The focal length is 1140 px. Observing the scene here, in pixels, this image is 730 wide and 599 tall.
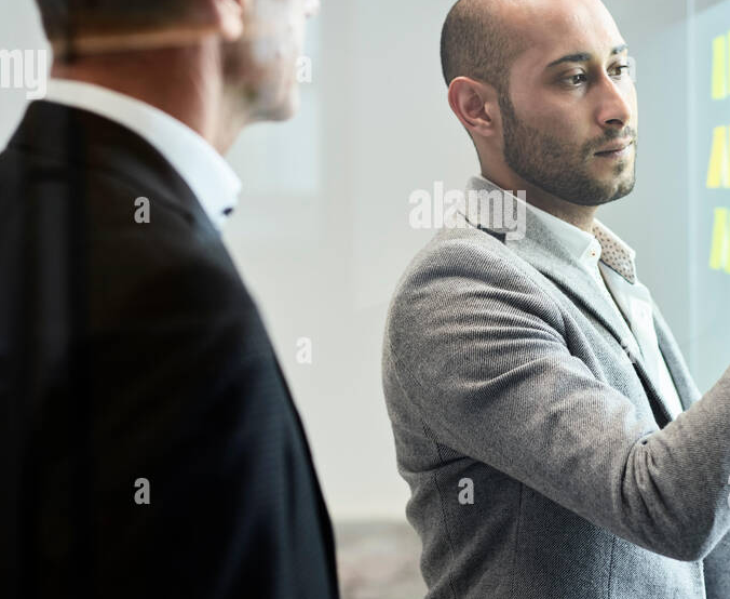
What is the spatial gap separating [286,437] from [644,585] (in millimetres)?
443

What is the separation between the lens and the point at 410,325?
4.26 feet

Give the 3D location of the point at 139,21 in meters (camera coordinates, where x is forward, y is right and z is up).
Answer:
(1.37, -0.27, 0.33)

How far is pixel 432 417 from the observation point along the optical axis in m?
1.28

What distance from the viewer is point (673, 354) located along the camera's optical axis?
141 cm

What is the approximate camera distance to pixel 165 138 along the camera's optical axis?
1350mm

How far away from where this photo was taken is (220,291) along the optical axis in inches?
53.1

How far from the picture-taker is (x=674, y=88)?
1448 mm

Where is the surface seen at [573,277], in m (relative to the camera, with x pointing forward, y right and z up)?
(1.32, 0.25, 0.03)

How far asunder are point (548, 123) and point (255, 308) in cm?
42

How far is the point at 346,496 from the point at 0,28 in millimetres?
739

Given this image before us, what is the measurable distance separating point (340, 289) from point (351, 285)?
15 mm

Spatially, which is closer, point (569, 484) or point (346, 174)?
point (569, 484)

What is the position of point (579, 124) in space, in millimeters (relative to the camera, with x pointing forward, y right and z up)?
(1343, 257, 209)

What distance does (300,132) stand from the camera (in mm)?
1456

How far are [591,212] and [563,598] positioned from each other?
46 cm

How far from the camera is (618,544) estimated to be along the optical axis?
129 centimetres

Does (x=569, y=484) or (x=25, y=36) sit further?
(x=25, y=36)

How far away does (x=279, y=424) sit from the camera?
4.31 feet

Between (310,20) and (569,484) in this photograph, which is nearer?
(569,484)

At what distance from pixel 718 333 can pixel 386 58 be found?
57 cm
